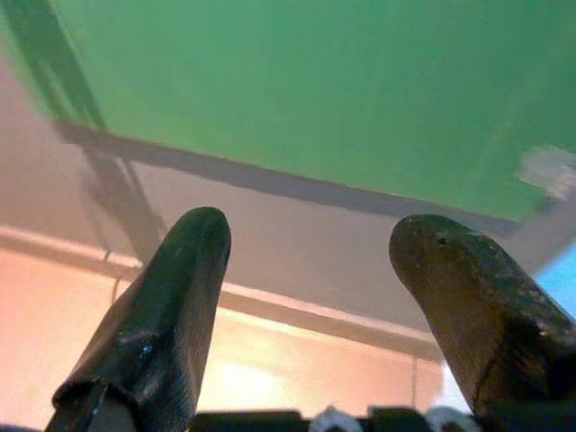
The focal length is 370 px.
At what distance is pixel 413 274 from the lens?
0.092 m

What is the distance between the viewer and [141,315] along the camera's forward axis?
0.058 metres

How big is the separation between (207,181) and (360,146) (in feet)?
0.707

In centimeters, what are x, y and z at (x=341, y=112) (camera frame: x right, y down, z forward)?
(4.9, -9.0, 33.4)

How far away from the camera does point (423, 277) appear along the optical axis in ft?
0.285

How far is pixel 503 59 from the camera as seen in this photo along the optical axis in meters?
0.266

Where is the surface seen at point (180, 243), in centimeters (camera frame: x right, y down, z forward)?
(-2.2, 0.7, 7.5)

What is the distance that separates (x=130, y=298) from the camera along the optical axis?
6.2 cm

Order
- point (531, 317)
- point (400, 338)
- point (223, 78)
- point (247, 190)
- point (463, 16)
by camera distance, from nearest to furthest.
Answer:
point (531, 317), point (463, 16), point (223, 78), point (247, 190), point (400, 338)

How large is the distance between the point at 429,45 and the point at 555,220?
0.766 feet

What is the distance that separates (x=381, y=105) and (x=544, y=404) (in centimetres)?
29.5

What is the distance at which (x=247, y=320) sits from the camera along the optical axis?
0.797 m

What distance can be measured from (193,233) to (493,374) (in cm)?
6.3

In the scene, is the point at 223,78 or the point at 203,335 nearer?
the point at 203,335

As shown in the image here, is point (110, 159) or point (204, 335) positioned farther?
point (110, 159)

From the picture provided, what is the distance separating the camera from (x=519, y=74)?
0.271 meters

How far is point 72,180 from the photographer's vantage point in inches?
22.77

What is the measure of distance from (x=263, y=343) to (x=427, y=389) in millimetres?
343

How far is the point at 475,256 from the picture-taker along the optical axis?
70mm

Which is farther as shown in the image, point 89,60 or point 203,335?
point 89,60

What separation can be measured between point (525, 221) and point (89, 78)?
48.1cm

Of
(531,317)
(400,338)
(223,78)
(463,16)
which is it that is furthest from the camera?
(400,338)

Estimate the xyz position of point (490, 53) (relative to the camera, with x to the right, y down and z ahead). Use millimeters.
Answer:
(148, -116, 266)
